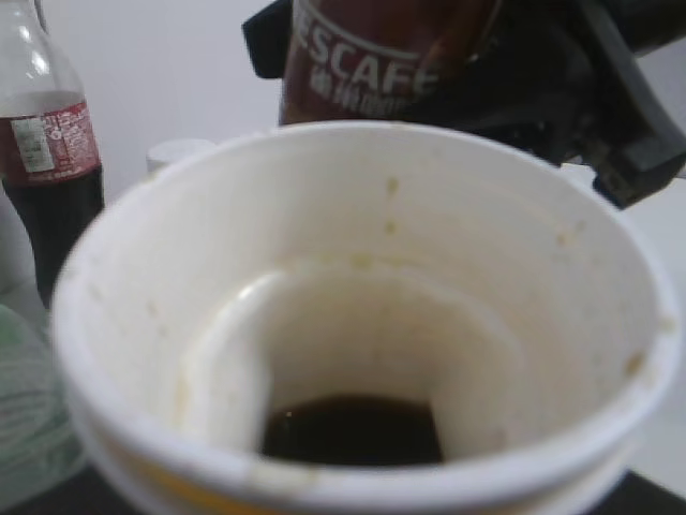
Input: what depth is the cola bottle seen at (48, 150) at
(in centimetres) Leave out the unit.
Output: 33.3
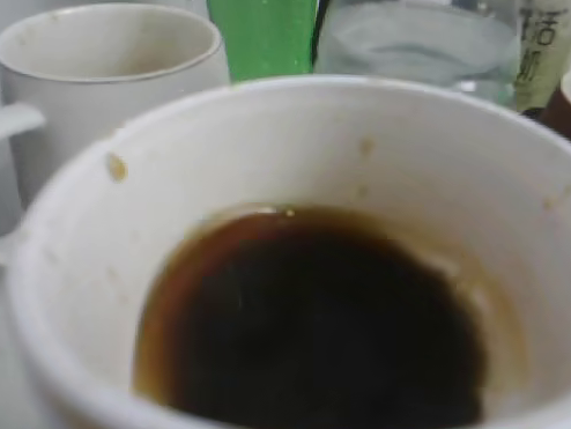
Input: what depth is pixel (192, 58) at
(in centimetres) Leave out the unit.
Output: 24.0
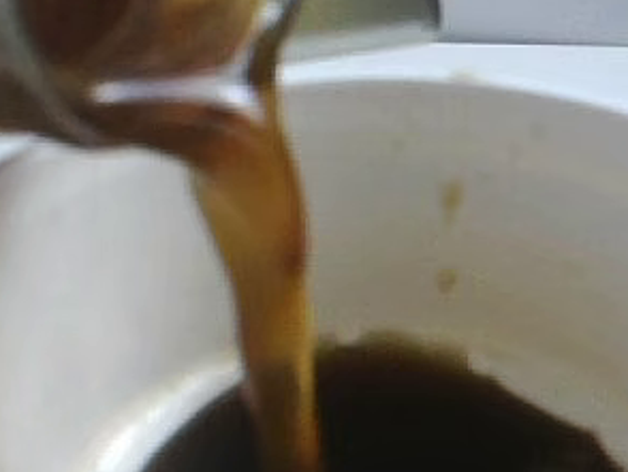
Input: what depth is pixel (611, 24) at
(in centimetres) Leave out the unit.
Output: 65.9
